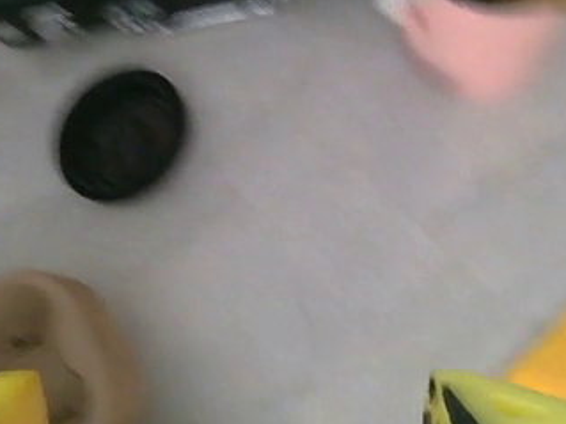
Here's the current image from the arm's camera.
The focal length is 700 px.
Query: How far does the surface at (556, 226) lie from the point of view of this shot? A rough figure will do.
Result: 0.40 m.
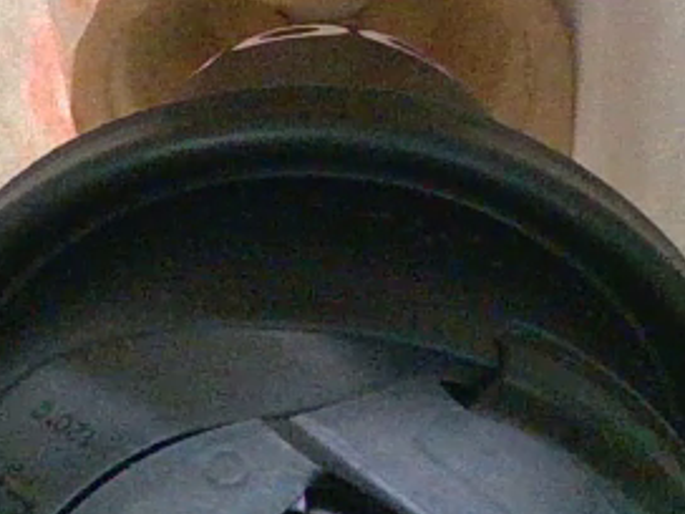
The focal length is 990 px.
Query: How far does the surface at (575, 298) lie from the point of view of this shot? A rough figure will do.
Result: 0.08 m.
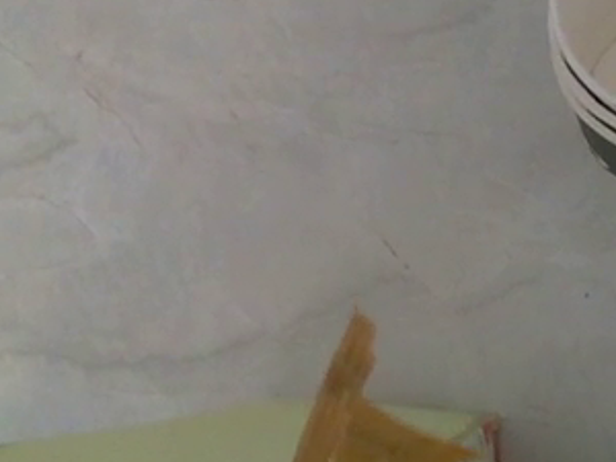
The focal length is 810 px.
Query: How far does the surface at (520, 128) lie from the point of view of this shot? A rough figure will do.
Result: 0.37 m.
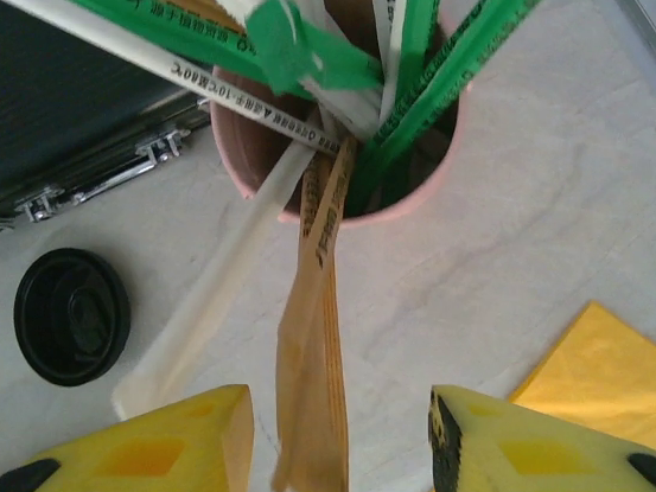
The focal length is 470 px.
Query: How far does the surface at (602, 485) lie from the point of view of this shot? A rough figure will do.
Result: 0.06 m.
